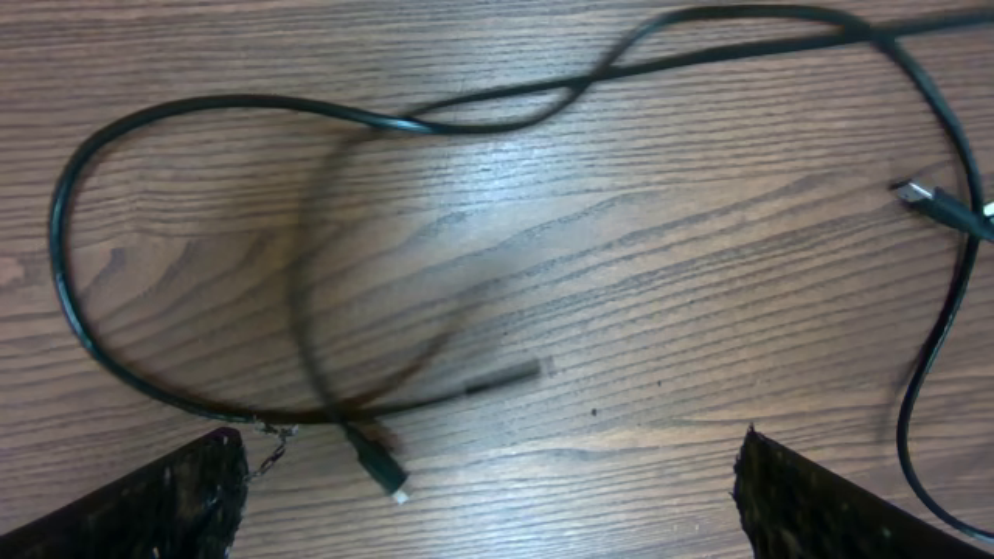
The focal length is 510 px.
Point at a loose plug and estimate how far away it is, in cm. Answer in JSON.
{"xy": [382, 469], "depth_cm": 24.4}
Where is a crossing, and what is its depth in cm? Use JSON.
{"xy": [587, 79], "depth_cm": 23.0}
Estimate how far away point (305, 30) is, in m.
0.211
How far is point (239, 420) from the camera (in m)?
0.230
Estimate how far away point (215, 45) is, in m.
0.207
